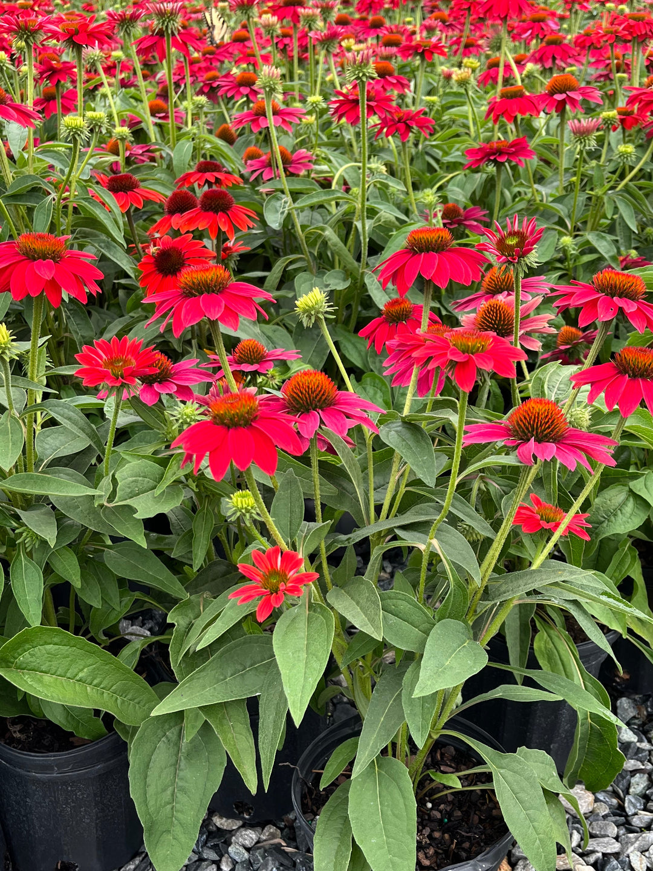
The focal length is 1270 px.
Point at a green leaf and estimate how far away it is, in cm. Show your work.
Location: (225, 674)
Edges: (156, 708), (272, 653)
Size in the image = sqrt((272 - 156)**2 + (708 - 653)**2) = 128 px
True size ~ 8.9 cm
Distance = focal length * true size / size in the image = 1270 * 8.9 / 128 = 88.3 cm
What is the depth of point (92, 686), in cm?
92.7
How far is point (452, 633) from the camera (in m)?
0.855
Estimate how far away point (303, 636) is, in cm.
82.3
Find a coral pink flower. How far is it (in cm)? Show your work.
Location: (544, 437)
Edges: (468, 426), (617, 443)
Size in the image = sqrt((617 - 468)**2 + (443 - 426)**2) = 150 px
True size ~ 9.8 cm
Distance = focal length * true size / size in the image = 1270 * 9.8 / 150 = 83.0 cm
